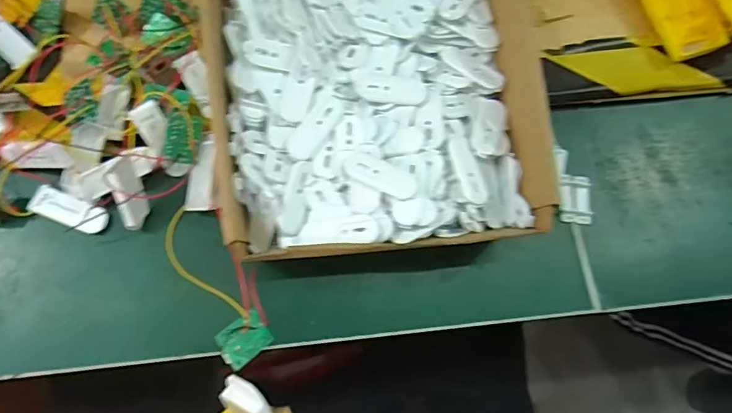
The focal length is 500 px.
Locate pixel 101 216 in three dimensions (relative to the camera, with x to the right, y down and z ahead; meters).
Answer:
(-0.192, 0.007, 0.346)

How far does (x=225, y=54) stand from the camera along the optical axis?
13.08 inches

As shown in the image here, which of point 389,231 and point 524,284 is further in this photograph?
point 524,284

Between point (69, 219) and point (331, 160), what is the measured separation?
0.640 ft

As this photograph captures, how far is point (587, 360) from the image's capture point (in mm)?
1089

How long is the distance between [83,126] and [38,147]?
34mm

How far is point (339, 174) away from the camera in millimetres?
327

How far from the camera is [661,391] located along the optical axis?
43.55 inches

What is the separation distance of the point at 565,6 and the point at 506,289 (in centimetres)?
23.7

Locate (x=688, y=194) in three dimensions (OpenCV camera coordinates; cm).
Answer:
(23.9, -1.0, 39.9)

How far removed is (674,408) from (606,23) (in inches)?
39.07

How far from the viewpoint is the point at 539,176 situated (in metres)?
0.331

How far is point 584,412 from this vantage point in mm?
1111

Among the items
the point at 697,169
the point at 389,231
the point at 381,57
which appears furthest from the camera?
the point at 697,169

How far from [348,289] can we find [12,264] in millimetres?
245

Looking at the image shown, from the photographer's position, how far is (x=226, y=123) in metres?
0.313

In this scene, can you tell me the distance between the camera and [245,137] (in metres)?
0.321

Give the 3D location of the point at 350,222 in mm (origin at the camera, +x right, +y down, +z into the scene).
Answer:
(-11, 10, 315)

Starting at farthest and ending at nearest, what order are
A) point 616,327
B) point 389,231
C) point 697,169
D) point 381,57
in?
1. point 616,327
2. point 697,169
3. point 381,57
4. point 389,231

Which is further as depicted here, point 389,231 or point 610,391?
point 610,391

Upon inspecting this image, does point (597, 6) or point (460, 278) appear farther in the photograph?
point (597, 6)

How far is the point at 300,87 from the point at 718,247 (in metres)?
0.326

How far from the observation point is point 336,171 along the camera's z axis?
0.327 m
